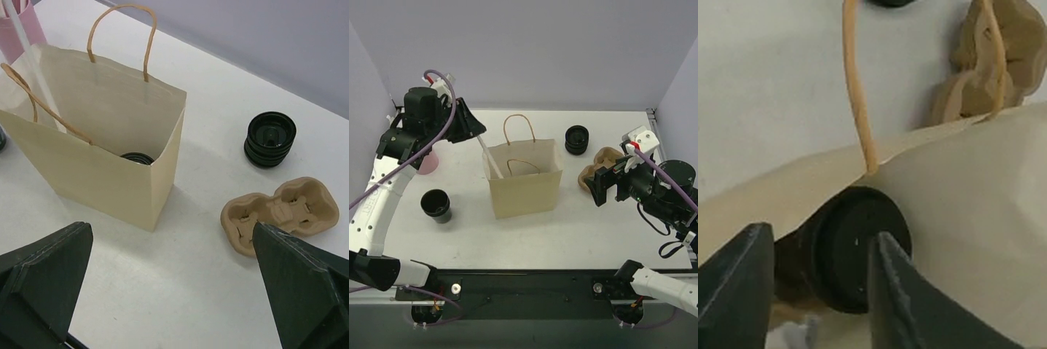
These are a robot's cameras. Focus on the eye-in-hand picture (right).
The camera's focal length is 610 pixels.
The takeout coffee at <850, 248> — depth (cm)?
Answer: Depth: 41.4 cm.
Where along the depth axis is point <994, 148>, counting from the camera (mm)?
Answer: 368 mm.
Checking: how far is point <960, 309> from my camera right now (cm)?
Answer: The depth is 9.7 cm.
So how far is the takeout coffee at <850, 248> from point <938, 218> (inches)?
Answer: Roughly 2.7 in.
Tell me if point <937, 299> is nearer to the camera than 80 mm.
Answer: Nope
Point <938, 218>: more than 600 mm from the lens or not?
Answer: Nope
